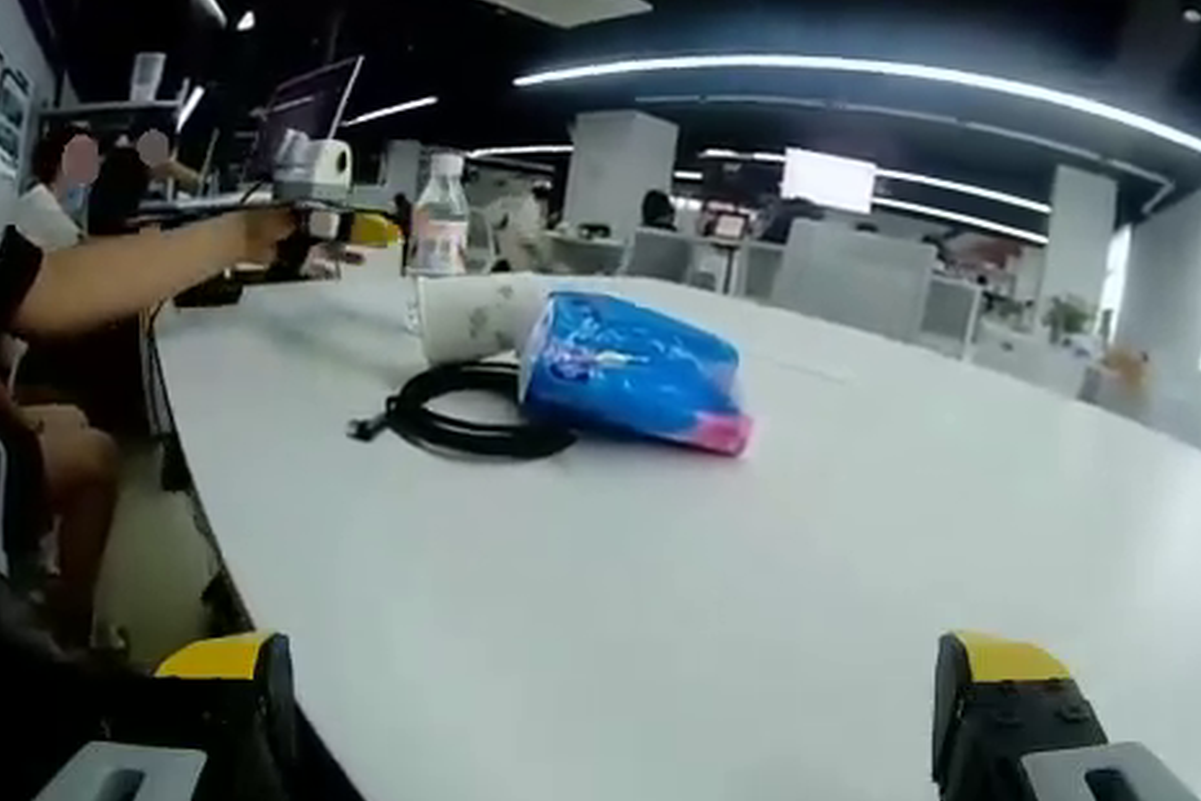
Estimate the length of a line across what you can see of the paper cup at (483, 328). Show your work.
Real size ≈ 5.7 cm
Opposite edges: (481, 278), (485, 358)
Apparent size = √((485 - 481)² + (358 - 278)²) = 80 px
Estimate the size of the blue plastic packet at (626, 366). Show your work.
Real size ≈ 12.7 cm
Opposite edges: (526, 347), (734, 388)
Apparent size = √((734 - 526)² + (388 - 347)²) = 212 px
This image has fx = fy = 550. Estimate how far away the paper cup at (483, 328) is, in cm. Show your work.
Depth = focal length · real size / apparent size = 550 · 5.7 / 80 = 39.2 cm
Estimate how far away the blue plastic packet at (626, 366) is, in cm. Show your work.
Depth = focal length · real size / apparent size = 550 · 12.7 / 212 = 32.9 cm
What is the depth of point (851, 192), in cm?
347.8
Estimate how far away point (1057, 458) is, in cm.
41.1
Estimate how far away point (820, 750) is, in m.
0.125
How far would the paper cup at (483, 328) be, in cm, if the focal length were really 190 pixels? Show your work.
Depth = focal length · real size / apparent size = 190 · 5.7 / 80 = 13.5 cm
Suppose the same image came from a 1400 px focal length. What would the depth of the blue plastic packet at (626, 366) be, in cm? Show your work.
Depth = focal length · real size / apparent size = 1400 · 12.7 / 212 = 83.9 cm
